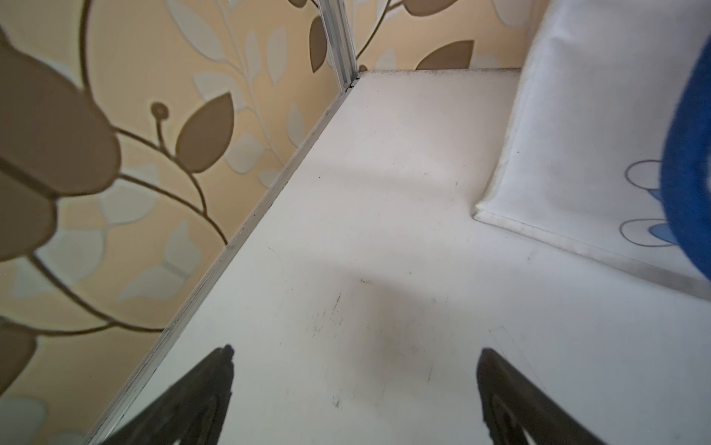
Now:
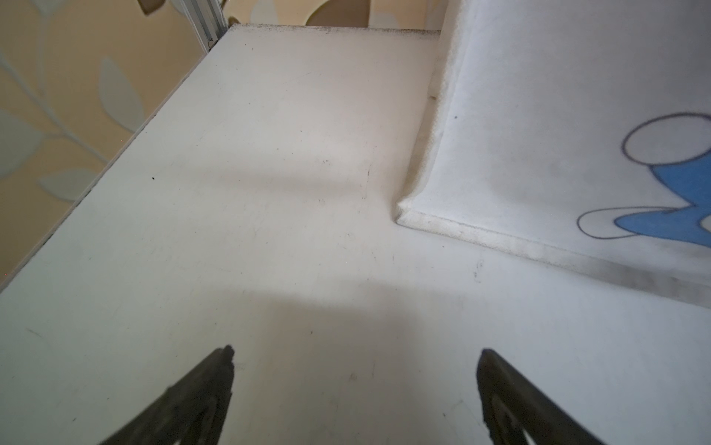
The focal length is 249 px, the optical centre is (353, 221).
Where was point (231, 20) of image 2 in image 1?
[361, 67]
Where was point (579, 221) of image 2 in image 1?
[621, 230]
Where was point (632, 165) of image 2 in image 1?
[635, 188]
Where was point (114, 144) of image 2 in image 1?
[289, 154]
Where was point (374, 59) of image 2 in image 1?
[470, 96]
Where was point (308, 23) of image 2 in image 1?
[418, 68]
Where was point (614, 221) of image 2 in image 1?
[650, 232]
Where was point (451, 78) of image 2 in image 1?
[513, 132]
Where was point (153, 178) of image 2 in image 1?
[318, 177]
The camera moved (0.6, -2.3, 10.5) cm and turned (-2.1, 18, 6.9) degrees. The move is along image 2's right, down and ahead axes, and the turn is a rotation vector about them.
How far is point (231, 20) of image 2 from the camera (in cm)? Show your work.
In image 1: (361, 67)
Lens distortion: small, but non-square pixels can throw off triangulation
Depth by eye: about 37.7 cm
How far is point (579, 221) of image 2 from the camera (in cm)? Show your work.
In image 1: (621, 230)
Lens distortion: small
With the camera's turn undone = (621, 230) rotated by (2.1, -18, -6.9) degrees = (491, 199)
Disparity in x = 491 - 579 = -88 px
Pixels from centre = 491 - 353 = 138 px
Depth = (focal length * move right - pixels from centre * move ahead) / disparity = (249 * 0.6 - 138 * 10.5) / (-88) = (149.4 - 1449) / (-88) = -1299.6 / (-88) = 14.8 cm
